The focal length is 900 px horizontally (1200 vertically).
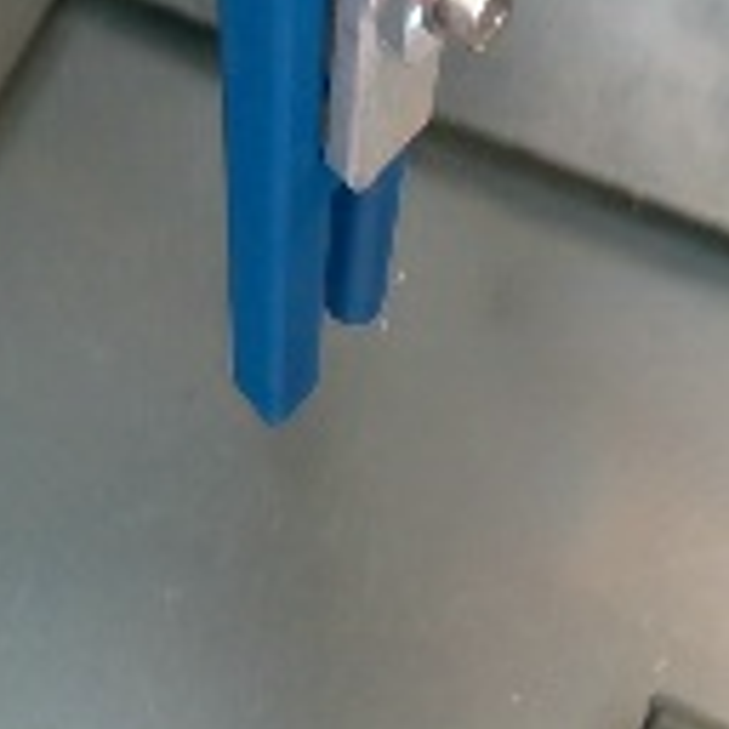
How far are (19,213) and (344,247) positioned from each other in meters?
0.122

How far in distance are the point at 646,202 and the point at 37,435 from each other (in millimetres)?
182

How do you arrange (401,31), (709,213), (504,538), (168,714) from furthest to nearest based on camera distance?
(709,213) > (504,538) > (168,714) > (401,31)

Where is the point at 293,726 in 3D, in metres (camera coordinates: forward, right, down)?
(0.212, -0.017, 0.063)

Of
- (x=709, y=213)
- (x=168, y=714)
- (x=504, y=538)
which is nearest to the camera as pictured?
(x=168, y=714)

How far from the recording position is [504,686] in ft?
0.729

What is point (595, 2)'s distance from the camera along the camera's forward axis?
264 millimetres

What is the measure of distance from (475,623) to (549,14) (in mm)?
134

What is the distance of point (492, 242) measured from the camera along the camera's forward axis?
27.2 cm

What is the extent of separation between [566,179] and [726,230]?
46 millimetres

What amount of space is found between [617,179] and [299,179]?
0.150 metres

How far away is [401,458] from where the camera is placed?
9.51 inches

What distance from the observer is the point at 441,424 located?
24.7cm

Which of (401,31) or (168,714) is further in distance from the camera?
(168,714)

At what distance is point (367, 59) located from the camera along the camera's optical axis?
128 mm

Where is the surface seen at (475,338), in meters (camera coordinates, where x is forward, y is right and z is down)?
(0.258, 0.031, -0.006)

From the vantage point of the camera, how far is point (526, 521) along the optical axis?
9.41 inches

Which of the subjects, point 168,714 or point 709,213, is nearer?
point 168,714

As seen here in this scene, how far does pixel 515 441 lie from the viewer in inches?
9.75

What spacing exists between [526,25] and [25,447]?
0.559 feet

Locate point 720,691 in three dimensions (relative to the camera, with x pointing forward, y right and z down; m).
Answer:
(0.228, 0.084, 0.058)

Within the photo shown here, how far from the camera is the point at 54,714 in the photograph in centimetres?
20.6

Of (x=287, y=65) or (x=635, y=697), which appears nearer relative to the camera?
(x=287, y=65)
